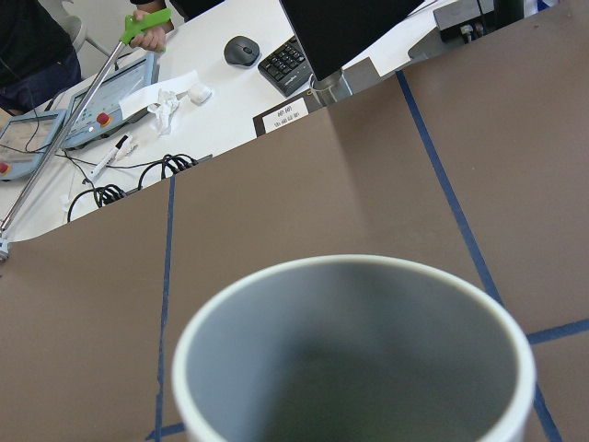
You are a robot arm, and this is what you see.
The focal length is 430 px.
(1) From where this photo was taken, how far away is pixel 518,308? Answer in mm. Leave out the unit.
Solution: 401
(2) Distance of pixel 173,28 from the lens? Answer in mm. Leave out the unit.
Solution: 1270
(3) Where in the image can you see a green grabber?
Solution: 139,28
